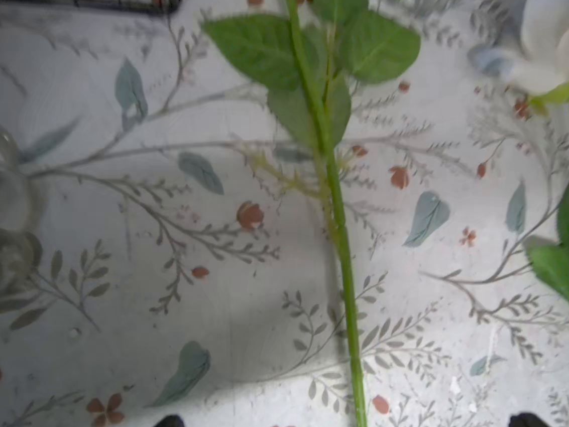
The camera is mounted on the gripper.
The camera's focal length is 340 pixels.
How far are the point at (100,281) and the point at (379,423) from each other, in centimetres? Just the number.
13.1
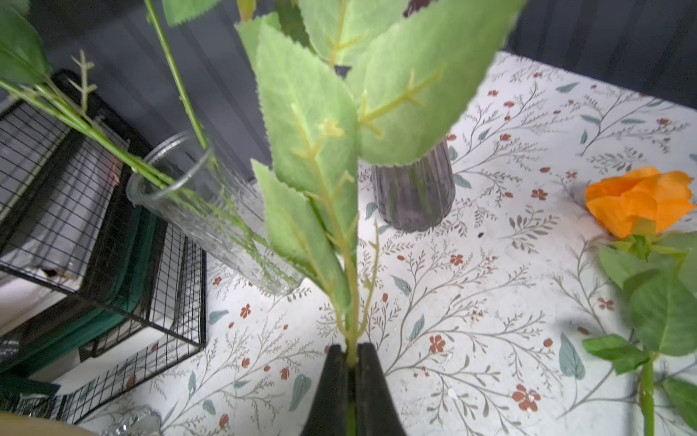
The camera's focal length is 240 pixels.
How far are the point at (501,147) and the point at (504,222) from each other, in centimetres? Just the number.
12.1
